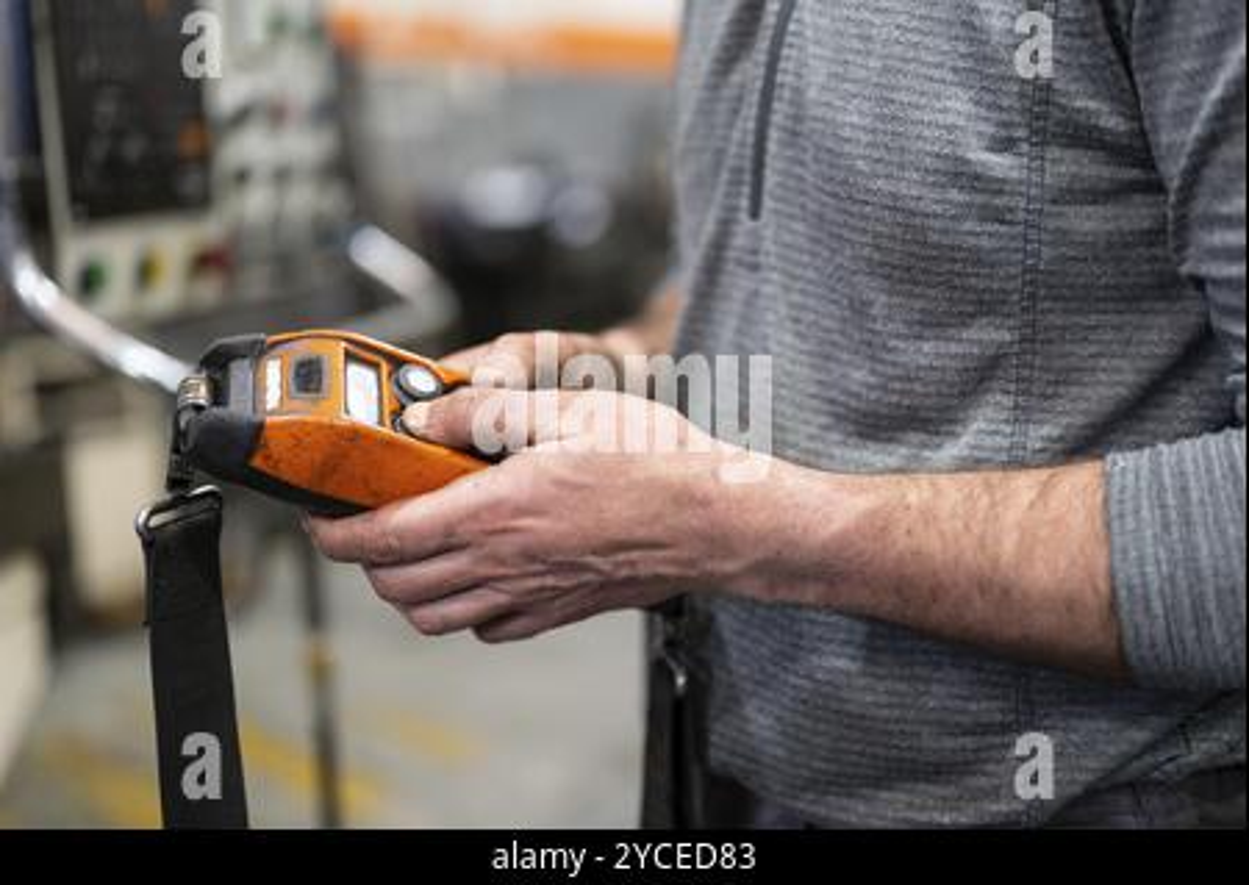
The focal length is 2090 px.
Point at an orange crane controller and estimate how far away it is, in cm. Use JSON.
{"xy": [317, 420], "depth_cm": 89.7}
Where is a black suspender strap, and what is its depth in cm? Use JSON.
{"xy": [192, 664], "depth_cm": 96.4}
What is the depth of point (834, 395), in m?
1.023
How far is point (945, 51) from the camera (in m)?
0.947
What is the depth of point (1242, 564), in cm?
86.4
